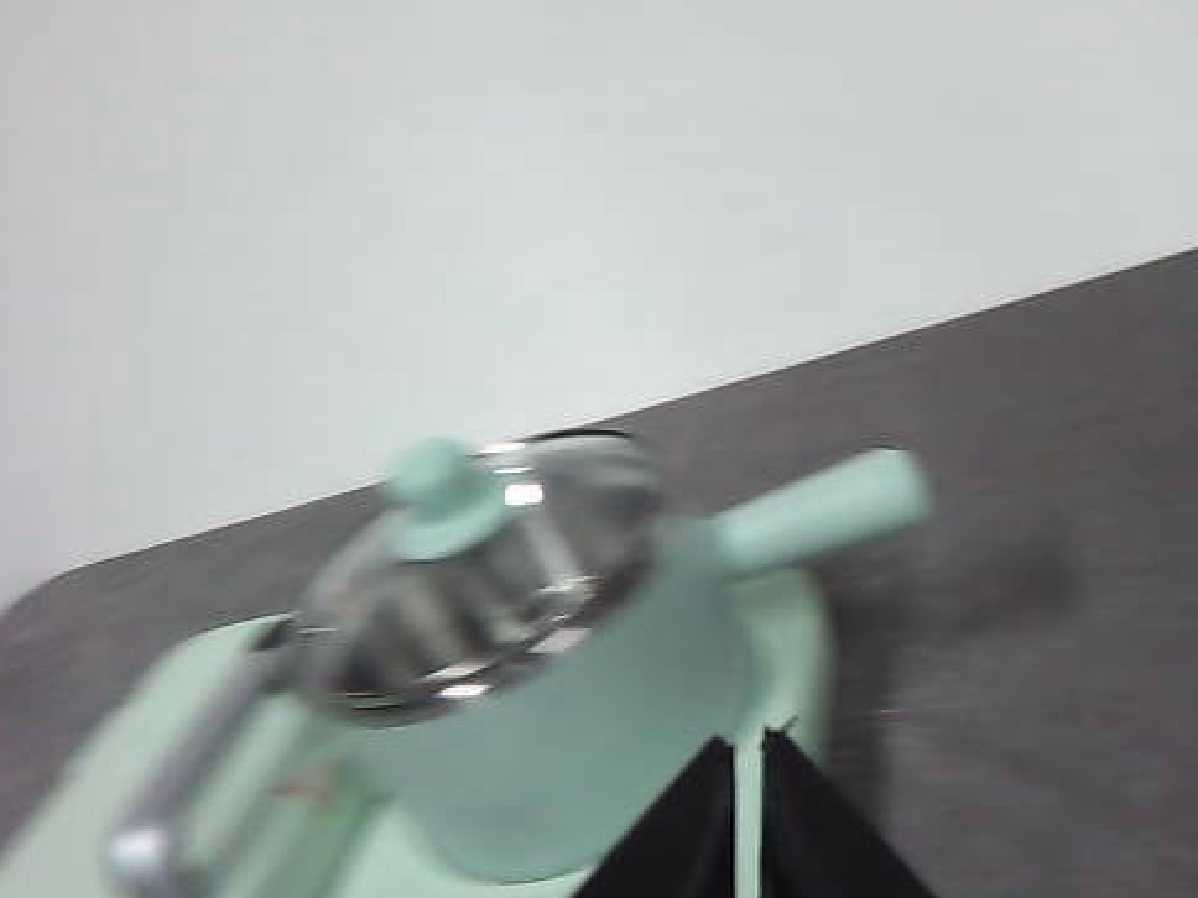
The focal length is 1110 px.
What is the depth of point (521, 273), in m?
0.81
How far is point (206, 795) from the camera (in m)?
0.42
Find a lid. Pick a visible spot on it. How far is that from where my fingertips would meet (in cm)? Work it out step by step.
Where the fingertips would meet: at (751, 774), depth ≈ 12.3 cm
Lid: at (501, 552), depth ≈ 40.6 cm
Forward = object depth − fingertip depth = 40.6 − 12.3 = 28.3 cm
Right of the fingertips ≈ -8.9 cm
Down from the fingertips ≈ -1.3 cm
Straight-line distance = √(forward² + right² + down²) = √(28.3² + (-8.9)² + (-1.3)²) = 29.7 cm
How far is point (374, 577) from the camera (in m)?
0.44
